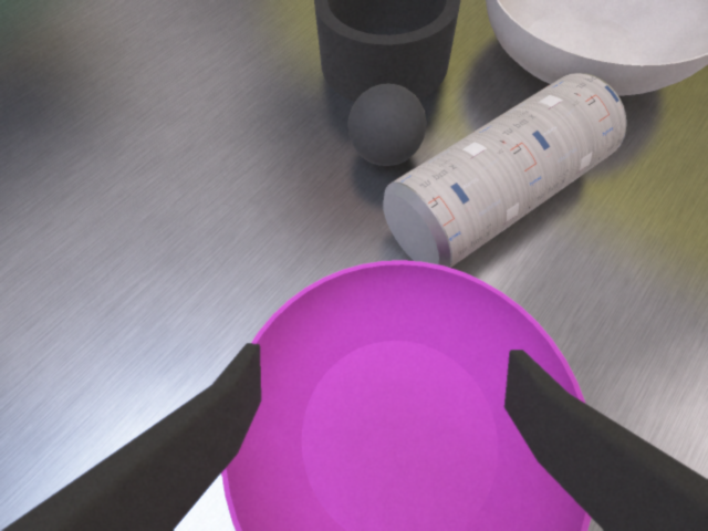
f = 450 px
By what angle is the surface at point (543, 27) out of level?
0°
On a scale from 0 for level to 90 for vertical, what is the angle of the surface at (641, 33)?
29°
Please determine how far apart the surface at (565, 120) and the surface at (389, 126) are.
90 mm
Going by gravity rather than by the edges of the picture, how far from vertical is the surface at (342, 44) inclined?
0°
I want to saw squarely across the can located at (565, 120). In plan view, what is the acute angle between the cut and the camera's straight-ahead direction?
36°
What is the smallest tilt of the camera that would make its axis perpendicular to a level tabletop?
27°
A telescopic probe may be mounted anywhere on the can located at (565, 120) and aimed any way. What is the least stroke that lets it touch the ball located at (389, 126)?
17 mm
